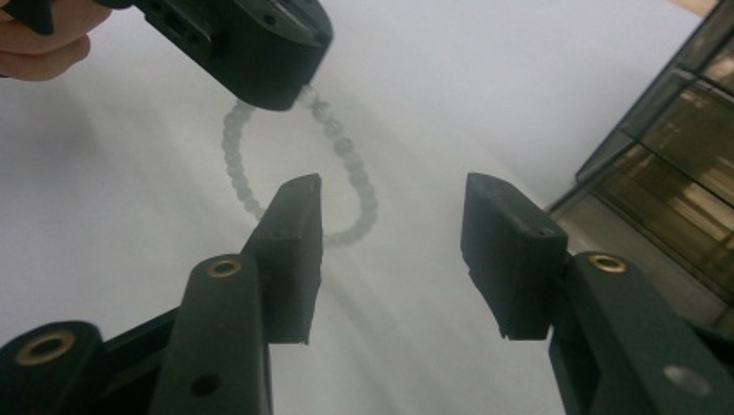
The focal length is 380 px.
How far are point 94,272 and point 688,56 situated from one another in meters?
0.240

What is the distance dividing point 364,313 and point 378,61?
164mm

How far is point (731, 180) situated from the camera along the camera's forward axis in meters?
0.140

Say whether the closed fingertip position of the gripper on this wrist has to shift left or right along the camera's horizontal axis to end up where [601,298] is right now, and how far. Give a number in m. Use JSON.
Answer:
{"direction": "right", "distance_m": 0.029}

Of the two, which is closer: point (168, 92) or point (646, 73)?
point (168, 92)

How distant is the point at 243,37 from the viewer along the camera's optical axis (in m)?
0.083

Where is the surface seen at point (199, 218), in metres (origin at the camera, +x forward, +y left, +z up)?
(0.169, 0.075, -0.005)

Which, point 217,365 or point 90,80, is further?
point 90,80

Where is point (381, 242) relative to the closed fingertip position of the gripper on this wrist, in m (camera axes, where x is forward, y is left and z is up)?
(0.056, 0.002, -0.007)

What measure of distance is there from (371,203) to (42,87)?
7.82 inches

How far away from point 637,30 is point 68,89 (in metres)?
0.388

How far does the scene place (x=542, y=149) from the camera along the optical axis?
0.206 metres

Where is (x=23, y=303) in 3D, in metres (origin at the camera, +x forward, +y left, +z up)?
(0.144, 0.132, -0.037)

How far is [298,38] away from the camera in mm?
84

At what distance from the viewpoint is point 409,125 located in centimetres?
21.0

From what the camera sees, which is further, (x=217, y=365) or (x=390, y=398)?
(x=390, y=398)

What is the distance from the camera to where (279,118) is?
0.208 meters

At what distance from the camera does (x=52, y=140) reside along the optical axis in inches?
7.44

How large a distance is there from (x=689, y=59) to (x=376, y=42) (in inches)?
6.77

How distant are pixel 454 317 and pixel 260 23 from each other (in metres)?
0.124

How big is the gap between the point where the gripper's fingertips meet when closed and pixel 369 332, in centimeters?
5.3

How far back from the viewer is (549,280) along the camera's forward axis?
0.240ft

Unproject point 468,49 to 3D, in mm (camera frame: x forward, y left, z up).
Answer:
(255, -70, 109)

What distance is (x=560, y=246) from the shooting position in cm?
7.1

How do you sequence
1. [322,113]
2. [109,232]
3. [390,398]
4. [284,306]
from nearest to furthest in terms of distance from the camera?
1. [284,306]
2. [390,398]
3. [109,232]
4. [322,113]

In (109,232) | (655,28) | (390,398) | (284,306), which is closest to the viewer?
(284,306)

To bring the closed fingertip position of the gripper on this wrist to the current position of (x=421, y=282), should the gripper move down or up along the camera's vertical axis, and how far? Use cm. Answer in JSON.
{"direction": "down", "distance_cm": 2.3}
